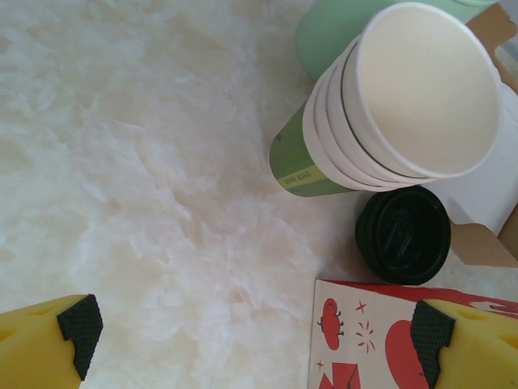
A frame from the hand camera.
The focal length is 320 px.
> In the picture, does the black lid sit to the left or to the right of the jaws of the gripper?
Right.
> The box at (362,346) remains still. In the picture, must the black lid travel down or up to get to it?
Down.
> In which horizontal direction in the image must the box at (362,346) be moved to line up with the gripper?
Left.
